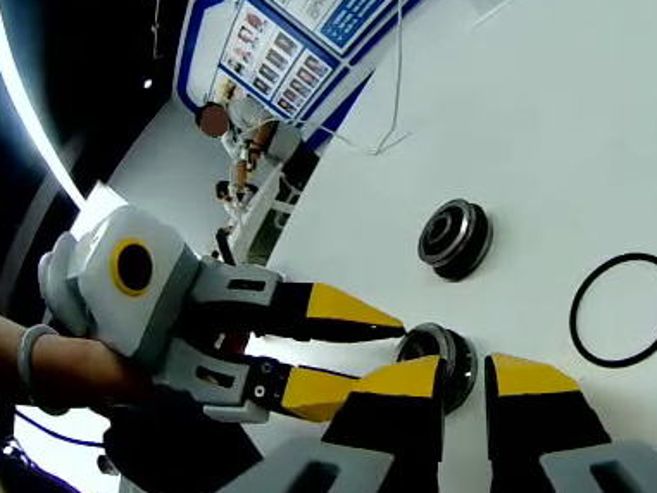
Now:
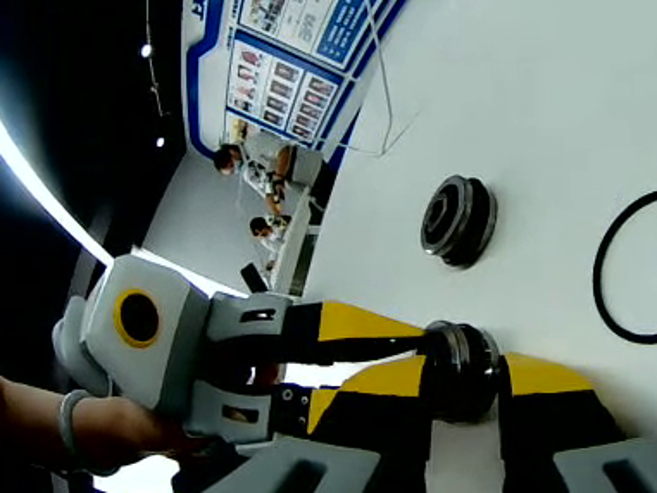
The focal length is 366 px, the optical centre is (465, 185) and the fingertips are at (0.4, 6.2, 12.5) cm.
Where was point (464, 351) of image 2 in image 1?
[452, 354]
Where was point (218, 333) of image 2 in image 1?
[203, 295]
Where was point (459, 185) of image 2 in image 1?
[464, 209]
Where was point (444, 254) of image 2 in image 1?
[438, 266]
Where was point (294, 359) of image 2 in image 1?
[274, 331]
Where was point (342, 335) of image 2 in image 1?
[327, 315]
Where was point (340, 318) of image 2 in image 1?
[327, 299]
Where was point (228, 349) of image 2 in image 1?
[211, 311]
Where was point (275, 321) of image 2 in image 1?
[264, 293]
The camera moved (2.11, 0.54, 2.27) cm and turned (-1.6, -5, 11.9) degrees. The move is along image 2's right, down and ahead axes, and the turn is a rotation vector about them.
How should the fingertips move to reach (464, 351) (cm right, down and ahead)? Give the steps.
Same point in image 1: (452, 354)
Lens distortion: significant, but it mostly cancels in the depth
Corrected for the turn = (452, 354) rotated by (1.6, 5, -11.9) degrees = (518, 338)
Shift in x = 518 - 464 = 54 px
Pixels from centre = 518 - 465 = 53 px
Depth = (focal length * move right - pixels from centre * move ahead) / shift = (366 * 2.11 - 53 * 2.27) / 54 = (772.26 - 120.31) / 54 = 651.95 / 54 = 12.1 cm
Right of the camera ~ 0.0 cm
Down from the camera ~ 5.9 cm
From the fingertips = (right, down, depth) - fingertips = (0.0, 5.9, 12.1) - (0.4, 6.2, 12.5) = (-0.4, -0.3, -0.4) cm
Is that point where the fingertips would close? yes
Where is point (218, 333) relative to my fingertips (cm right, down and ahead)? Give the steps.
Same point in image 1: (203, 295)
Lens distortion: too large to triangulate
Estimated depth ~ 14.3 cm
Right of the camera ~ -12.5 cm
Down from the camera ~ 7.5 cm
From the fingertips = (right, down, depth) - fingertips = (-12.5, 7.5, 14.3) - (0.4, 6.2, 12.5) = (-12.9, 1.3, 1.8) cm
Is that point where the fingertips would close? no
